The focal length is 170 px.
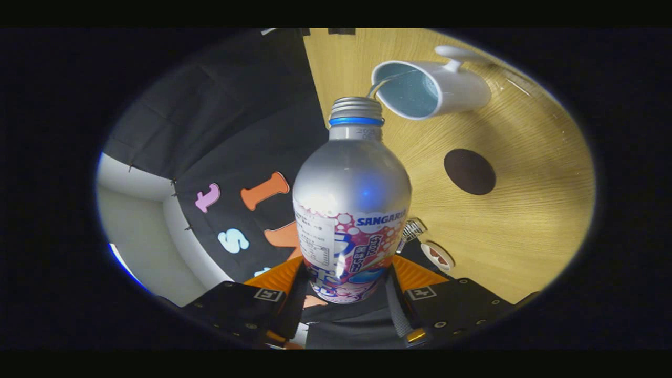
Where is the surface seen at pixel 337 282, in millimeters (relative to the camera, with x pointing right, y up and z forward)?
(-1, -63, 97)

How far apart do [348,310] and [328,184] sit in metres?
1.013

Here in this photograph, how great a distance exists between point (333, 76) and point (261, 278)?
412mm

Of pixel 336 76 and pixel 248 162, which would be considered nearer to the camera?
pixel 336 76

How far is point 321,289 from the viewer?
4.42 inches

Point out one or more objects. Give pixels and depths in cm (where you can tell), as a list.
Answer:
- wooden table (525, 210)
- white cup (430, 86)
- round dark brown coaster (470, 170): 17.7 cm
- silver metal bottle (350, 194): 6.9 cm

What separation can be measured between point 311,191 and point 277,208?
30.87 inches

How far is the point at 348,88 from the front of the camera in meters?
0.281

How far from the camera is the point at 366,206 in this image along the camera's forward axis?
0.070 meters

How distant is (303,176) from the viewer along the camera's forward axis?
8.1cm

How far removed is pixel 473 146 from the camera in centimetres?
14.8

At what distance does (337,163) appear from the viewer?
73 mm

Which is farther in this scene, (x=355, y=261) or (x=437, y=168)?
(x=437, y=168)

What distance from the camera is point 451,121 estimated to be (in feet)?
0.511

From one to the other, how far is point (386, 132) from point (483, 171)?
0.208 meters

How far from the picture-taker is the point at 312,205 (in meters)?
0.075

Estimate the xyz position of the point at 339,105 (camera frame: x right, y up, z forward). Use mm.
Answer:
(0, 55, 79)

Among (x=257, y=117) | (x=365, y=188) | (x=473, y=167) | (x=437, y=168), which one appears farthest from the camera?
(x=257, y=117)
